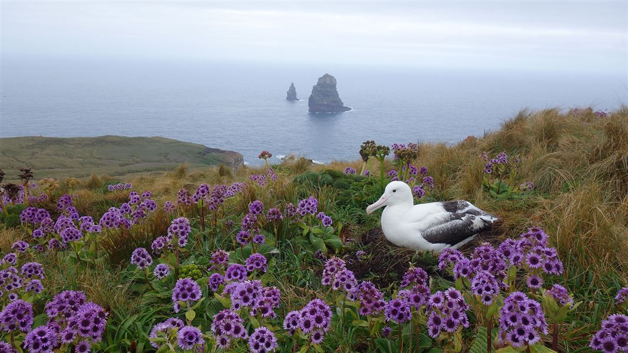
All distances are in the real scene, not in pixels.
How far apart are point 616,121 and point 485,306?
5629 mm

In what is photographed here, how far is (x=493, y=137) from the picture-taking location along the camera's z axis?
10125mm

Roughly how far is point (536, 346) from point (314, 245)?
2.80 m

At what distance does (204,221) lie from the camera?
5324mm

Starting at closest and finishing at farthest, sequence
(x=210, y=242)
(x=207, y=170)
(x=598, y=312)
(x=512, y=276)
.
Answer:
(x=512, y=276)
(x=598, y=312)
(x=210, y=242)
(x=207, y=170)

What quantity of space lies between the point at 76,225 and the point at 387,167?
6511 millimetres

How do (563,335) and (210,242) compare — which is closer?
(563,335)

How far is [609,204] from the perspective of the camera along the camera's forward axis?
5.57 metres

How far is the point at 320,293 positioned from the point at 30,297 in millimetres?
2352

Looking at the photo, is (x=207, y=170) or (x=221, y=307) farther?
(x=207, y=170)

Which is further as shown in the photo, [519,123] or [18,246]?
[519,123]

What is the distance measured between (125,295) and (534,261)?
131 inches

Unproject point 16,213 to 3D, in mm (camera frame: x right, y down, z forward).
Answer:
(-4856, 602, 6824)

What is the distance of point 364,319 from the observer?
3369 mm

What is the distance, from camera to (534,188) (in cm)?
663

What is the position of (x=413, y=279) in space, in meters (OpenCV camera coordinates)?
(0.62, 0.64, 2.59)

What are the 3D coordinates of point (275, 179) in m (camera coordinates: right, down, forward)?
(-0.65, 0.04, 7.06)

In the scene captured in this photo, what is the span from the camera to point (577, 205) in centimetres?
428

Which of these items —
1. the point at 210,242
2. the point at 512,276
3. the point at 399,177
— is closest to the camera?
the point at 512,276

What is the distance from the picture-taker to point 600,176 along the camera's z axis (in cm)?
613

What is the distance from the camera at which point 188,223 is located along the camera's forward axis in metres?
3.86

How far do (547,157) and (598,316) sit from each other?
14.8ft

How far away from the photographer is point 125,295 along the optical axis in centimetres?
378
